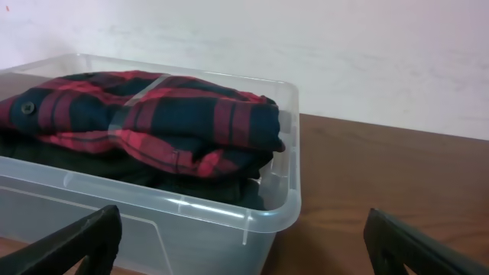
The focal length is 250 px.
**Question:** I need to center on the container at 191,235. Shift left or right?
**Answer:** left

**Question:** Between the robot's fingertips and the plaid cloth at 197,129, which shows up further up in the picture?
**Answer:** the plaid cloth at 197,129

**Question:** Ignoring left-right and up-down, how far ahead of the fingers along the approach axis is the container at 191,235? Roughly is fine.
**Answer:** 71 mm

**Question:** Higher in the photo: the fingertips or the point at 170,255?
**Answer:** the fingertips

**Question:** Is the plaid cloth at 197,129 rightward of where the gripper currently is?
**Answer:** nope

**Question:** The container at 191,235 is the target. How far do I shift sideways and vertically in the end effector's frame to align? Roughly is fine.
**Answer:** left: 40 mm; down: 79 mm

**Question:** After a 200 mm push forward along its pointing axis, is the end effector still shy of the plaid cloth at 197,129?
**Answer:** nope

